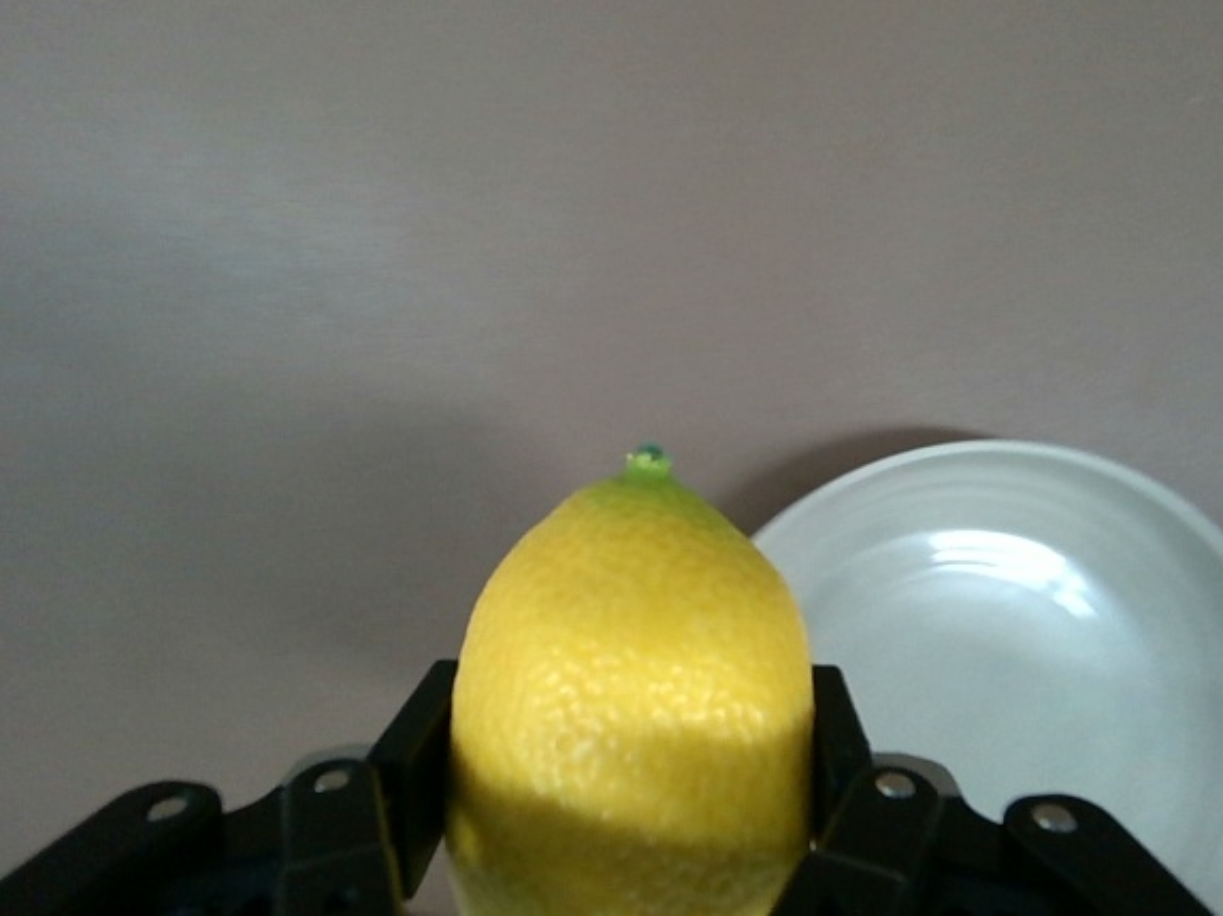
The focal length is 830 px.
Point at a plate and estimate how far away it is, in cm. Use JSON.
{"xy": [1038, 623], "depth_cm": 25.6}
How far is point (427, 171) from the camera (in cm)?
25.4
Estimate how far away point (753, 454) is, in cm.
26.1
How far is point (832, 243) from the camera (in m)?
0.259
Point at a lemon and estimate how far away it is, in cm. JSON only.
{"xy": [631, 723], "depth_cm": 11.6}
